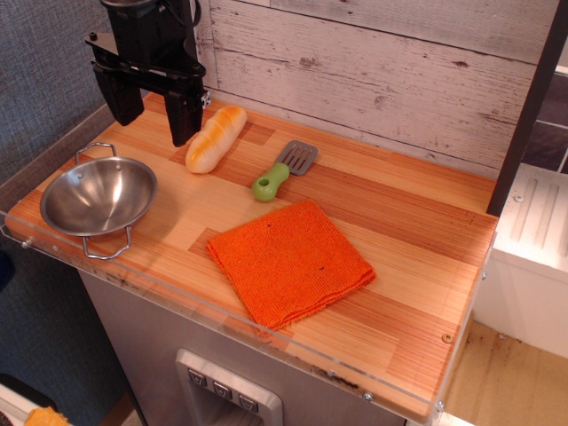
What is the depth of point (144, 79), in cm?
39.2
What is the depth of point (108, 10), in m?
0.35
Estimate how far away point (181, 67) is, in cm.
36.8
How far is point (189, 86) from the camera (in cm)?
37.6
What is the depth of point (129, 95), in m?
0.42
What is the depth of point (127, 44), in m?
0.37
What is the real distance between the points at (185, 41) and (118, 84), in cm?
6.2
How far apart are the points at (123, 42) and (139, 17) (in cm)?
2.8
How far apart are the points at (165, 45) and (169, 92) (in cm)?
3.4
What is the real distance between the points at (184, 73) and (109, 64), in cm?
7.3
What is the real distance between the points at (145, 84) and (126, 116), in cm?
4.6
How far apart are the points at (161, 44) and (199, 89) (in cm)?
4.0
